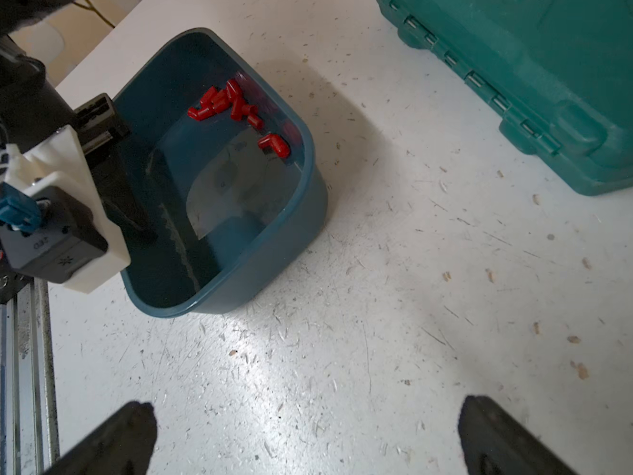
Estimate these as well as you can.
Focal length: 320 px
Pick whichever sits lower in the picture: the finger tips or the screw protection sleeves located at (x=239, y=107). the finger tips
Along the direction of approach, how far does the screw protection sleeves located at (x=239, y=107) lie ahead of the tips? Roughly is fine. about 27 centimeters
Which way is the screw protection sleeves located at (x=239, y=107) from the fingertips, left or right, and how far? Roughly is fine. 6 centimeters to the left
